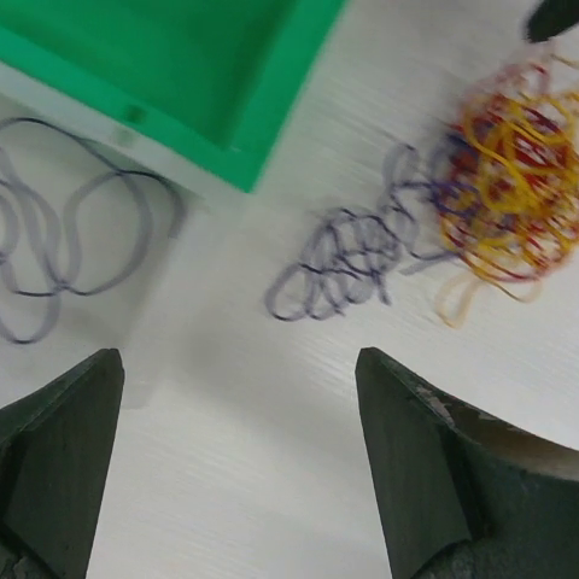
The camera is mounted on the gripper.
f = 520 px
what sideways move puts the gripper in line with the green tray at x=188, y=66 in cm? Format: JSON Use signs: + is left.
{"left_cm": 2.6}

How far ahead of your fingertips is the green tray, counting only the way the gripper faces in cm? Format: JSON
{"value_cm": 18.2}

